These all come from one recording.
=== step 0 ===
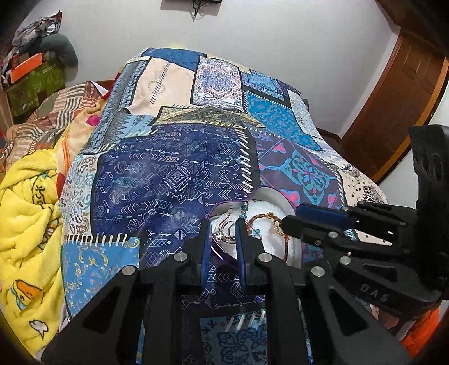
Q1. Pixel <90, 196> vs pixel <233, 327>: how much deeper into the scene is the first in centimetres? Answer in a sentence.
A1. The distance from the camera to pixel <90, 196> minus the distance to pixel <233, 327> comes out to 5.3 cm.

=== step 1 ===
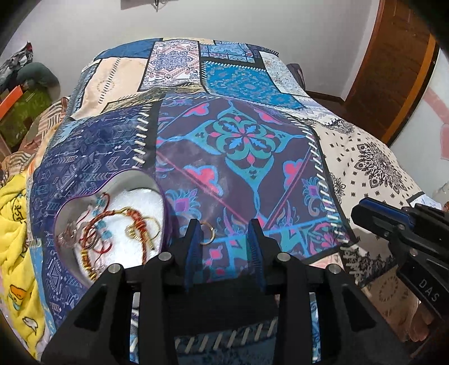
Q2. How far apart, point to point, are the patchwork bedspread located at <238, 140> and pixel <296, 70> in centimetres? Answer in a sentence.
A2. The patchwork bedspread located at <238, 140> and pixel <296, 70> are 144.7 cm apart.

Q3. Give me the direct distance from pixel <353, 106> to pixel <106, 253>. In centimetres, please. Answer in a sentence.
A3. As the crow flies, pixel <353, 106> to pixel <106, 253> is 224.0 cm.

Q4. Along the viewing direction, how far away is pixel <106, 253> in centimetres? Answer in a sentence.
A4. From where the picture was taken, pixel <106, 253> is about 8.9 cm away.

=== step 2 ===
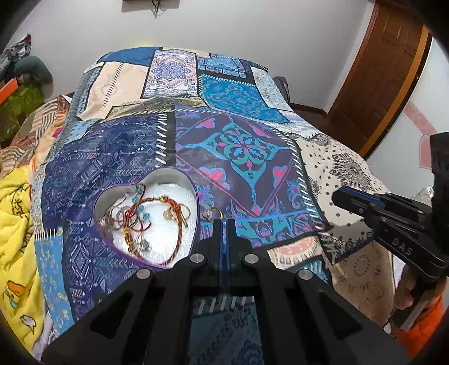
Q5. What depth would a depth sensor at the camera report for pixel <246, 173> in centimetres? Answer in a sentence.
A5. The estimated depth of pixel <246, 173> from the camera is 21.6 cm.

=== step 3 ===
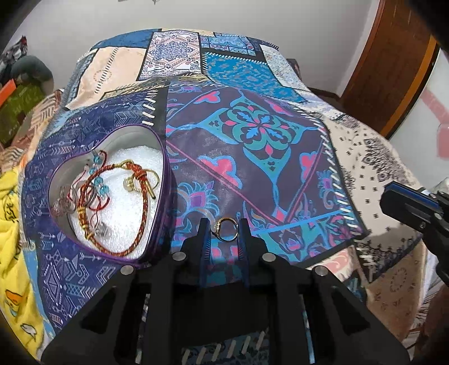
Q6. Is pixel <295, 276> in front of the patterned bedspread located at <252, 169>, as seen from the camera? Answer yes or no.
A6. Yes

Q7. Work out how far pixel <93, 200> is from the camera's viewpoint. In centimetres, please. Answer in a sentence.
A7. Measured from the camera, pixel <93, 200> is 9.0 cm away.

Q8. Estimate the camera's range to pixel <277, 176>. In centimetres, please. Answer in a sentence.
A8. The distance between the lens and pixel <277, 176> is 15.0 cm.

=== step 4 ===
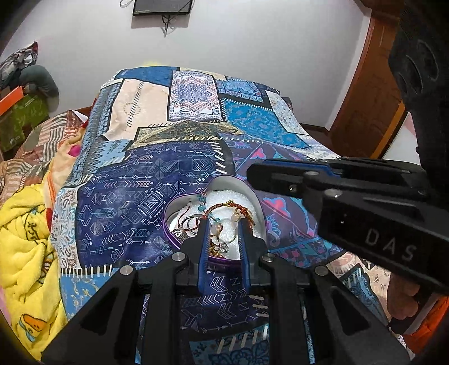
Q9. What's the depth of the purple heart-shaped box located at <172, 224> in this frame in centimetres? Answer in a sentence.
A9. The purple heart-shaped box located at <172, 224> appears at a camera distance of 14.7 cm.

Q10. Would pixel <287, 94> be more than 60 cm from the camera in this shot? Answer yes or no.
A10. Yes

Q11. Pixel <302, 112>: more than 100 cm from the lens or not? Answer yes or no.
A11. Yes

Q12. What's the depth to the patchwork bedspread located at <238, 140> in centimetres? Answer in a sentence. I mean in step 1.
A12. The patchwork bedspread located at <238, 140> sits 17.2 cm from the camera.

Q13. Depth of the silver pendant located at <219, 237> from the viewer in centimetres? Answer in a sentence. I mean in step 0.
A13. The silver pendant located at <219, 237> appears at a camera distance of 14.2 cm.

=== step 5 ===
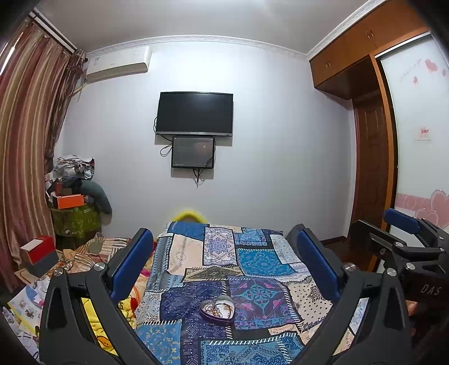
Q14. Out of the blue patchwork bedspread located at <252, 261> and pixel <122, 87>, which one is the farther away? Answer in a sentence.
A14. For the blue patchwork bedspread located at <252, 261> versus pixel <122, 87>, the deeper object is pixel <122, 87>.

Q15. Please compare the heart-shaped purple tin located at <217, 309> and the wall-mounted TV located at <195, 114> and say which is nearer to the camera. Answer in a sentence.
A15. Of the heart-shaped purple tin located at <217, 309> and the wall-mounted TV located at <195, 114>, the shallower in depth is the heart-shaped purple tin.

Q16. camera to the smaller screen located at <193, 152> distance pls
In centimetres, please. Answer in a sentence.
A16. The range from the camera to the smaller screen located at <193, 152> is 154.8 cm.

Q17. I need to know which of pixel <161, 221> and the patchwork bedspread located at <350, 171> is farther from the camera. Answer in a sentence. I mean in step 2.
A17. For pixel <161, 221> versus the patchwork bedspread located at <350, 171>, the deeper object is the patchwork bedspread located at <350, 171>.

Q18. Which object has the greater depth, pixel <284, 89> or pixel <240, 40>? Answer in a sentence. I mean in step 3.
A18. Between pixel <284, 89> and pixel <240, 40>, the one lying at greater depth is pixel <240, 40>.

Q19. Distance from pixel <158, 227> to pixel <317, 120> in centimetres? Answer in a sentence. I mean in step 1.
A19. Taking depth into account, pixel <317, 120> and pixel <158, 227> are 34.0 cm apart.

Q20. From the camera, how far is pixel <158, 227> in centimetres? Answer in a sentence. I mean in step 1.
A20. From where the picture was taken, pixel <158, 227> is about 10.3 cm away.

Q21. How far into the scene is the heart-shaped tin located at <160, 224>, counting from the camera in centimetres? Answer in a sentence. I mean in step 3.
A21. The heart-shaped tin located at <160, 224> appears at a camera distance of 9.7 cm.

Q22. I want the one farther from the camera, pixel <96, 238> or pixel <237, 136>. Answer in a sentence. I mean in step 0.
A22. Looking at pixel <96, 238> and pixel <237, 136>, the one further back is pixel <237, 136>.

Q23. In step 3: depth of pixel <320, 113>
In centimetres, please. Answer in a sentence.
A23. Looking through the camera, pixel <320, 113> is about 24.7 cm away.

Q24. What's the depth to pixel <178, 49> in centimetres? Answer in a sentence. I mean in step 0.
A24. The distance from the camera to pixel <178, 49> is 50.9 cm.

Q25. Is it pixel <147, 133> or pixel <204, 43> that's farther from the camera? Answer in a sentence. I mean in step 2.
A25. When pixel <147, 133> and pixel <204, 43> are compared by camera distance, the farther is pixel <204, 43>.

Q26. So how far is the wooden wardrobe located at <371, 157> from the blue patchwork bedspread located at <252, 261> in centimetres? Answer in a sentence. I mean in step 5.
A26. Measured point to point, the wooden wardrobe located at <371, 157> and the blue patchwork bedspread located at <252, 261> are 193.7 cm apart.

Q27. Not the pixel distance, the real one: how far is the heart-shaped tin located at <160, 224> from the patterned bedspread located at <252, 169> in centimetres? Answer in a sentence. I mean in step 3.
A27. Going straight from the heart-shaped tin located at <160, 224> to the patterned bedspread located at <252, 169> covers 8.8 cm.

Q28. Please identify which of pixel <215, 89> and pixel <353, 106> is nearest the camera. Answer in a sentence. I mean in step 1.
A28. Of pixel <353, 106> and pixel <215, 89>, the one nearer the lens is pixel <215, 89>.

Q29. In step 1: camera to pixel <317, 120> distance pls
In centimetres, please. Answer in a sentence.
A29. The distance from the camera to pixel <317, 120> is 30.0 cm.

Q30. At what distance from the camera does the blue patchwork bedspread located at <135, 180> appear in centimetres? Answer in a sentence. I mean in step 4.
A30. The blue patchwork bedspread located at <135, 180> lies at roughly 18.7 cm from the camera.

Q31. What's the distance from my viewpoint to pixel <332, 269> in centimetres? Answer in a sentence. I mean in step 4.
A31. The depth of pixel <332, 269> is 16.8 cm.

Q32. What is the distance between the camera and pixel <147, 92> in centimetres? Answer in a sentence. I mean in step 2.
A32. Along the camera's viewing axis, pixel <147, 92> is 41.6 cm out.

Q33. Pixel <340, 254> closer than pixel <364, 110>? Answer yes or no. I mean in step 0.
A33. Yes

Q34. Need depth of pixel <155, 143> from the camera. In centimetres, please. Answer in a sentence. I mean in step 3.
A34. The estimated depth of pixel <155, 143> from the camera is 11.8 cm.

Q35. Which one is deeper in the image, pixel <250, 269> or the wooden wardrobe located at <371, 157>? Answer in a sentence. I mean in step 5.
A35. Of the wooden wardrobe located at <371, 157> and pixel <250, 269>, the one farther from the camera is the wooden wardrobe located at <371, 157>.

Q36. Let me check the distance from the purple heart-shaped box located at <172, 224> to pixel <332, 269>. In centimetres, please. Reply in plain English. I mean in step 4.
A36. Straight-line distance, the purple heart-shaped box located at <172, 224> to pixel <332, 269>: 20.1 cm.

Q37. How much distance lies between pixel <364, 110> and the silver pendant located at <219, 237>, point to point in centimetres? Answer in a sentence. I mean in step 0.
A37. Taking depth into account, pixel <364, 110> and the silver pendant located at <219, 237> are 227.8 cm apart.

